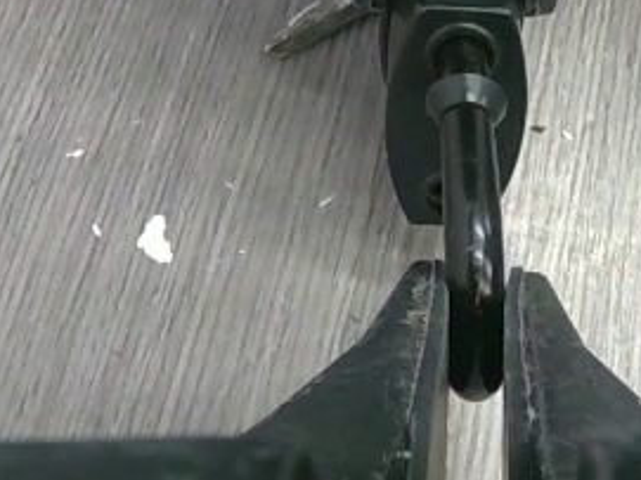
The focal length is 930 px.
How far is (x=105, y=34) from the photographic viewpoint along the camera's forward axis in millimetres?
226

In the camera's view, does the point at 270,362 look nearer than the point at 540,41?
Yes

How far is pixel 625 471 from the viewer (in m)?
0.033

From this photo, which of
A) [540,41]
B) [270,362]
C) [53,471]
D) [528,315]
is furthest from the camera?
[540,41]

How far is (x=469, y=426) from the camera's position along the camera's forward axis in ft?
0.645

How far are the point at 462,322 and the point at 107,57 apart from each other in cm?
12.9

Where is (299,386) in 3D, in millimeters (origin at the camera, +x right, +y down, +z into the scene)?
(-4, 31, 200)

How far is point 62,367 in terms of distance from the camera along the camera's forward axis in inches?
8.00

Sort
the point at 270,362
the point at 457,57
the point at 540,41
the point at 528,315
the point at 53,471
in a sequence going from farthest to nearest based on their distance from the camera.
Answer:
1. the point at 540,41
2. the point at 270,362
3. the point at 457,57
4. the point at 528,315
5. the point at 53,471

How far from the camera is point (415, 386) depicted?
0.094m

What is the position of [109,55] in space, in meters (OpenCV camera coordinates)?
(-0.048, -0.043, 0.224)

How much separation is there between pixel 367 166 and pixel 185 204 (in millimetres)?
41

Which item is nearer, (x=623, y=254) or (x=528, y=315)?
(x=528, y=315)

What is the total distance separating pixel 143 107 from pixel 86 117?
12 millimetres

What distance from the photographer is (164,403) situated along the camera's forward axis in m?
0.200

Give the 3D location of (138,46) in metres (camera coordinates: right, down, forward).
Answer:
(-0.042, -0.046, 0.225)

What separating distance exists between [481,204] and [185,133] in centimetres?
10.0

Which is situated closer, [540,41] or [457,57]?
[457,57]

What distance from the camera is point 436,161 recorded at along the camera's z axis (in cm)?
16.9

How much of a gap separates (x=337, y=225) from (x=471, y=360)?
0.085 meters

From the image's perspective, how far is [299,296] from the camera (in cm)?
20.6

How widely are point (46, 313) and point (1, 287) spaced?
0.037 ft

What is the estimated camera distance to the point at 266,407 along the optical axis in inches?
7.85
